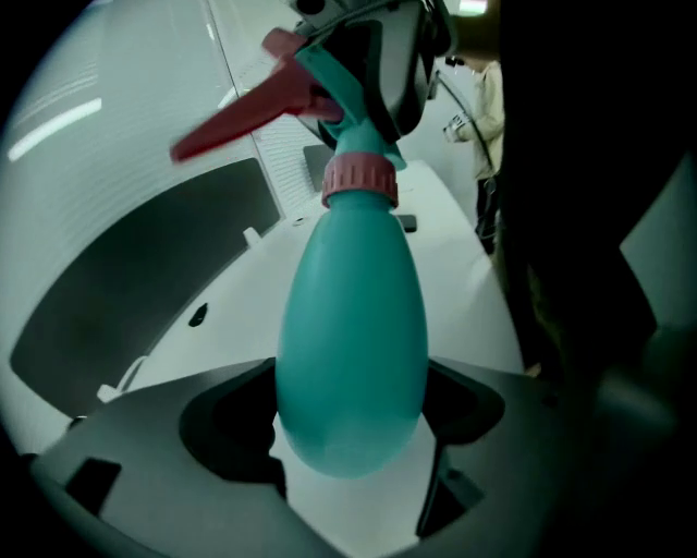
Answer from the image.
[request] Less than 0.14 m from the camera: is that where the teal spray bottle at (355, 328) is? (Y/N)
[reply] Y
[request] Please report the distance between the lens and the point at (280, 203). Give it in metres.
[reply] The point at (280, 203) sits about 0.572 m away.
[request] From where this photo was taken, how far away is the point at (300, 301), in metres?
[reply] About 0.067 m from the camera.
[request] What distance separates the point at (271, 257) from the camera, in metres?
[reply] Looks like 0.369 m.
